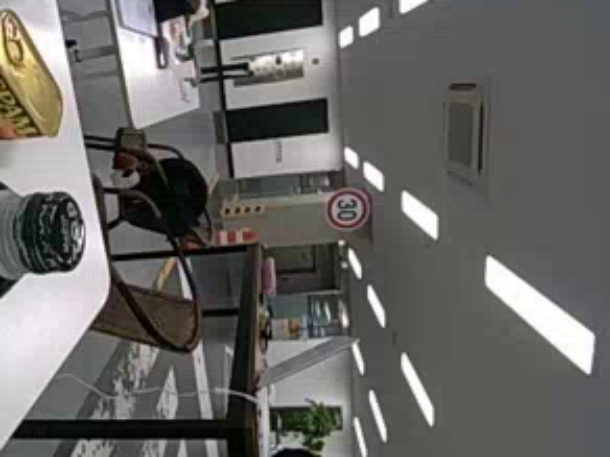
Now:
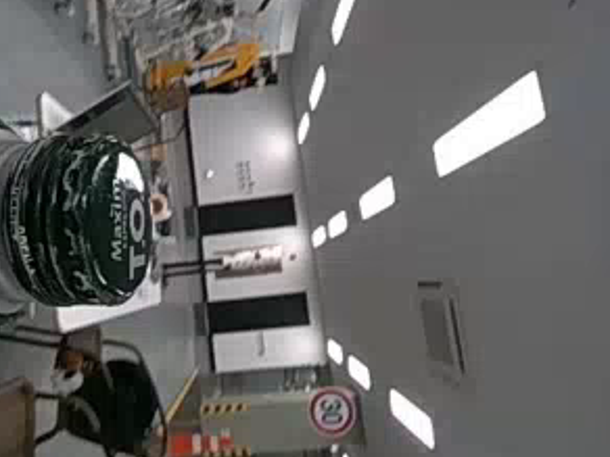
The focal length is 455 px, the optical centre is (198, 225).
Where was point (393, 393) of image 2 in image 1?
[405, 194]
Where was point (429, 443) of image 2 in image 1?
[433, 235]
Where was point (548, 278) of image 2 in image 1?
[592, 75]
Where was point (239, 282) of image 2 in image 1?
[258, 89]
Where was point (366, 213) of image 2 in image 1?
[405, 7]
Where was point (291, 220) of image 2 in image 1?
[317, 18]
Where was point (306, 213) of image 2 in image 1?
[333, 10]
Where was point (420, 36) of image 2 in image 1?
out of view
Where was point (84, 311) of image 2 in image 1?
[147, 112]
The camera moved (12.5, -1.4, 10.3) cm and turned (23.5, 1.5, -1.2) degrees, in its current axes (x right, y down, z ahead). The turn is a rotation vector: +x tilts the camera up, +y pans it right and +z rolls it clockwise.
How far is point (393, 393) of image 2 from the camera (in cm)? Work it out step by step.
In image 1: (405, 194)
Lens distortion: small
With the camera's turn undone = (405, 194) rotated by (-23.5, -1.5, 1.2) degrees = (401, 391)
Disparity in x = 401 - 393 = 8 px, too small to triangulate
Depth ~ 477.3 cm
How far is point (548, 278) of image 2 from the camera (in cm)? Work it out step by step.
In image 1: (592, 75)
Lens distortion: small
With the camera's turn undone = (592, 75) rotated by (-23.5, -1.5, 1.2) degrees = (557, 275)
Disparity in x = 557 - 548 = 9 px, too small to triangulate
Depth ~ 236.5 cm
